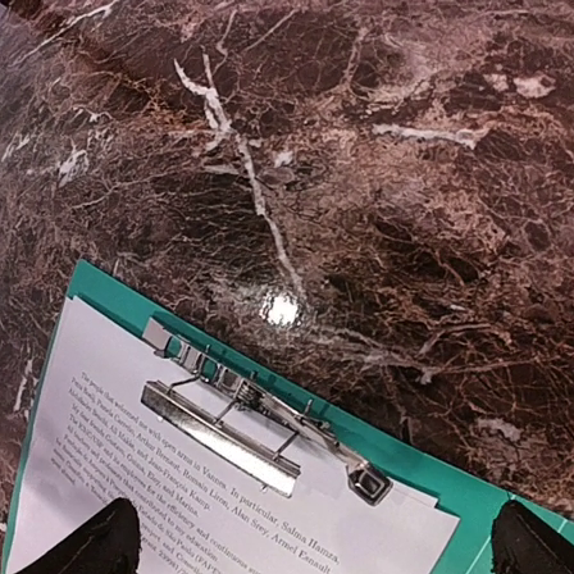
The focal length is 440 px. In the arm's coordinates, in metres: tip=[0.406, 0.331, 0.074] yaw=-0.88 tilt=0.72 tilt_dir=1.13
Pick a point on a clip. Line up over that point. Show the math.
Clip: pixel (260, 461)
Spot straight below the gripper: (360, 497)
Offset right in the image ≈ -0.030 m
Offset up in the image ≈ 0.011 m
Image right, in the arm's axes = (cos(yaw), sin(yaw)) = (cos(-0.88), sin(-0.88)) = (0.637, -0.771)
Image up, in the arm's axes = (-sin(yaw), cos(yaw)) = (0.771, 0.637)
Move = offset right × image right + offset up × image up = -0.030 × (0.637, -0.771) + 0.011 × (0.771, 0.637) = (-0.011, 0.030) m
Goal = tip + move = (0.406, 0.331) + (-0.011, 0.030) = (0.395, 0.361) m
Distance to move = √((-0.011)² + 0.030²) = 0.032 m
Lined up before the move (within 0.02 m)? 0.032 ≥ 0.02, so no
